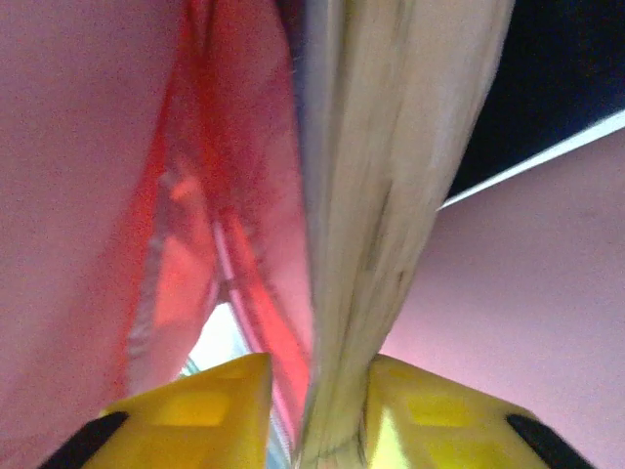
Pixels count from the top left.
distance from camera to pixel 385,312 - 8 cm
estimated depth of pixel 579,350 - 14 cm
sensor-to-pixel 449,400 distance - 7 cm
